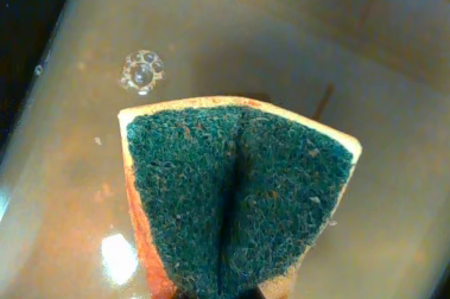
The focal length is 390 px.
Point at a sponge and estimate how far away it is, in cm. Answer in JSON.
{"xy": [239, 169], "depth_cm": 8.9}
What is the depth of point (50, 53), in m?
0.144
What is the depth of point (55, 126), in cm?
14.8
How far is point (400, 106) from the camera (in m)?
0.143
